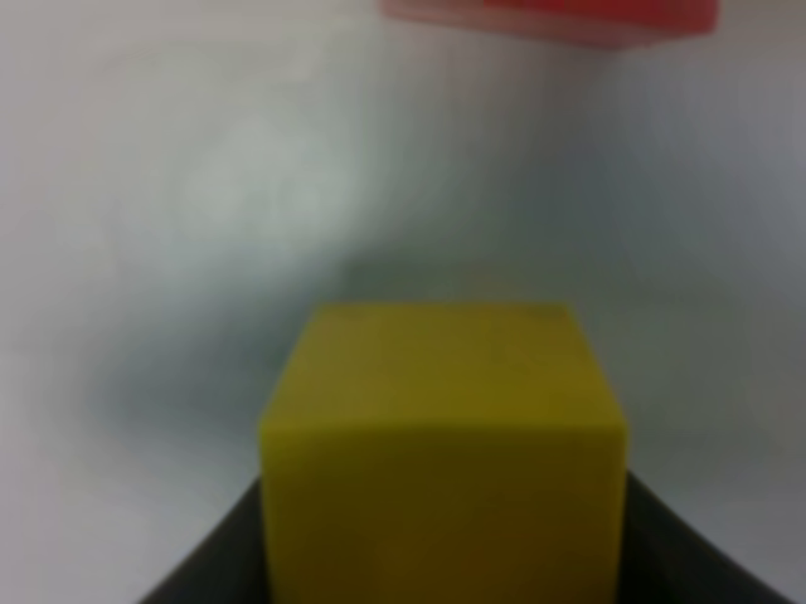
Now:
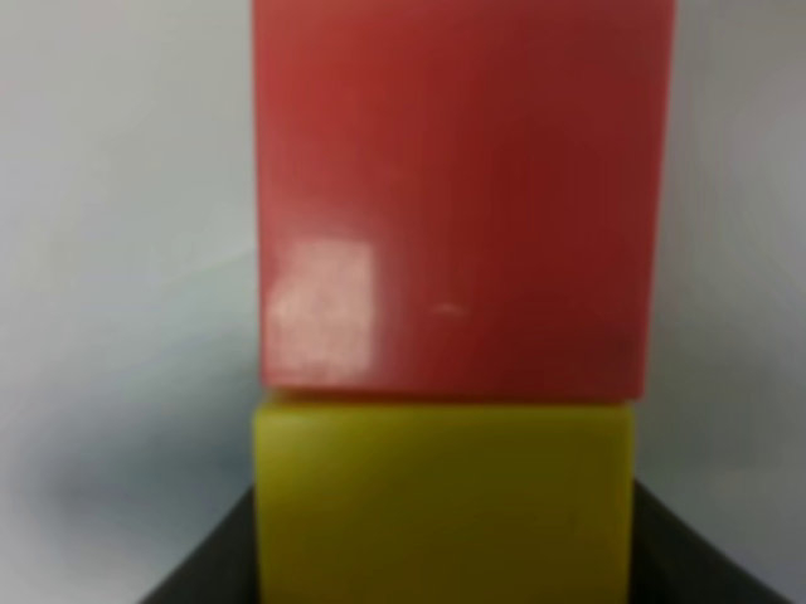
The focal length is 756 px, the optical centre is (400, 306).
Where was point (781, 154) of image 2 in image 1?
out of view
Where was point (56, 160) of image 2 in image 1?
out of view
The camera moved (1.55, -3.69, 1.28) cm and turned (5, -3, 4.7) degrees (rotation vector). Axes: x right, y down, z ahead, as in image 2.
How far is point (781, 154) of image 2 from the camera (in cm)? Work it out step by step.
Match in image 1: out of view, so can't triangulate
Depth ≈ 11.2 cm
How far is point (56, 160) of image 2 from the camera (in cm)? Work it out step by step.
Match in image 1: out of view, so can't triangulate
Depth ≈ 11.9 cm
